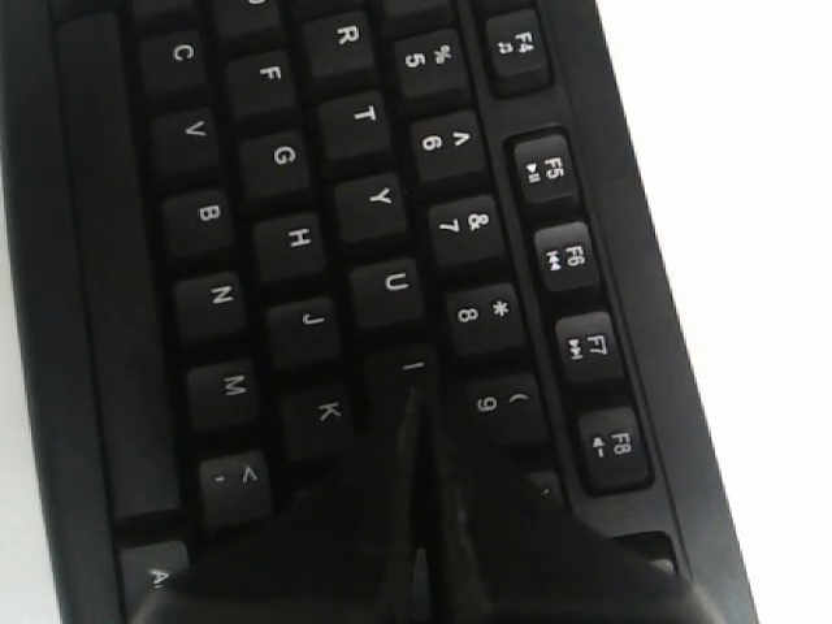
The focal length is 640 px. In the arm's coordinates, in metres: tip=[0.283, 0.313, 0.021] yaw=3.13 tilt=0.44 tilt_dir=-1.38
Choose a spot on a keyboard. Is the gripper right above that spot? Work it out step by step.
Keyboard: pixel (321, 204)
Going straight down, the gripper lands at: (426, 455)
Offset right in the image ~ -0.024 m
Offset up in the image ~ 0.052 m
Image right, in the arm's axes = (cos(yaw), sin(yaw)) = (cos(3.13), sin(3.13)) = (-1.000, 0.012)
Image up, in the arm's axes = (-sin(yaw), cos(yaw)) = (-0.012, -1.000)
Move = offset right * image right + offset up * image up = -0.024 * (-1.000, 0.012) + 0.052 * (-0.012, -1.000) = (0.023, -0.052) m
Goal = tip + move = (0.283, 0.313) + (0.023, -0.052) = (0.306, 0.261) m
Length of the move = sqrt(0.023**2 + (-0.052)**2) = 0.057 m
Lined up (within 0.02 m)? 0.057 >= 0.02, so no
